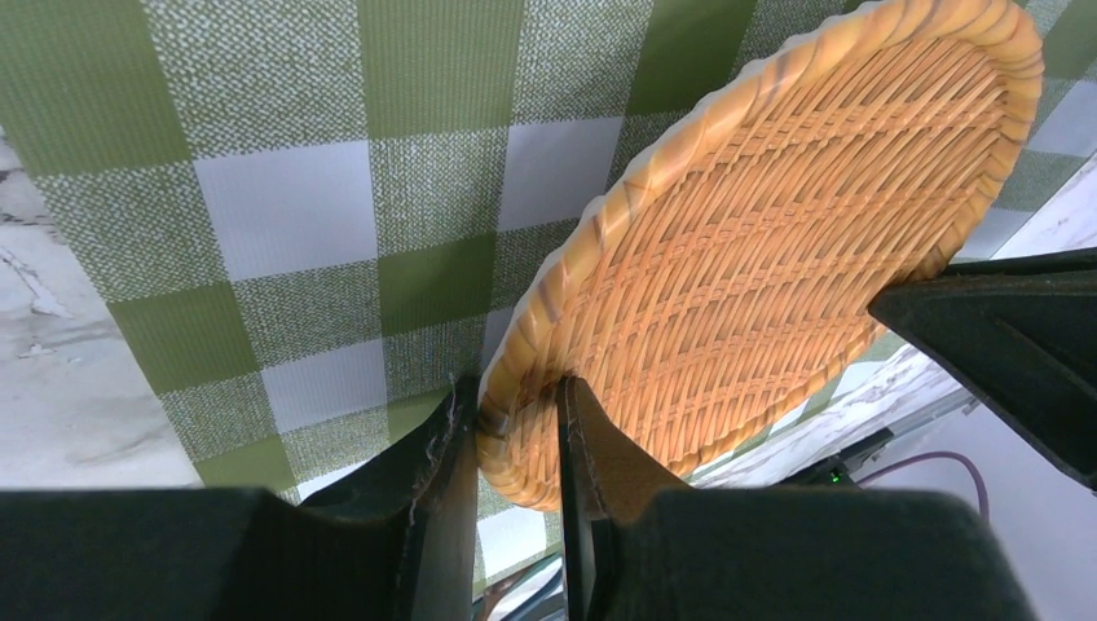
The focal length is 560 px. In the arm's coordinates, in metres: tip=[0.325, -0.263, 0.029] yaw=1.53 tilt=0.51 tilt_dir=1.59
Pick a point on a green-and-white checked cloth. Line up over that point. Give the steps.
Green-and-white checked cloth: pixel (321, 164)
Where the gripper would land: (526, 387)
Gap right in the image: about -0.031 m
Gap up in the image: about 0.073 m
Image right, in the arm's axes = (cos(yaw), sin(yaw)) = (cos(1.53), sin(1.53)) = (0.041, 0.999)
Image up, in the arm's axes = (-sin(yaw), cos(yaw)) = (-0.999, 0.041)
Move = gap right * image right + gap up * image up = -0.031 * (0.041, 0.999) + 0.073 * (-0.999, 0.041) = (-0.074, -0.028) m
New position = tip + move = (0.325, -0.263) + (-0.074, -0.028) = (0.251, -0.291) m
Length of the move = sqrt((-0.074)^2 + (-0.028)^2) = 0.079 m
Lined up to begin with (within 0.02 m)? 0.079 >= 0.02, so no
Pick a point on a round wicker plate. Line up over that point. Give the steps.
Round wicker plate: pixel (809, 194)
Where the gripper would land: (526, 387)
Gap right in the image: about 0.079 m
Gap up in the image: about 0.038 m
Image right, in the arm's axes = (cos(yaw), sin(yaw)) = (cos(1.53), sin(1.53)) = (0.041, 0.999)
Image up, in the arm's axes = (-sin(yaw), cos(yaw)) = (-0.999, 0.041)
Move = gap right * image right + gap up * image up = 0.079 * (0.041, 0.999) + 0.038 * (-0.999, 0.041) = (-0.035, 0.080) m
New position = tip + move = (0.325, -0.263) + (-0.035, 0.080) = (0.290, -0.183) m
Length of the move = sqrt((-0.035)^2 + 0.080^2) = 0.087 m
Lined up to begin with (within 0.02 m)? 0.087 >= 0.02, so no
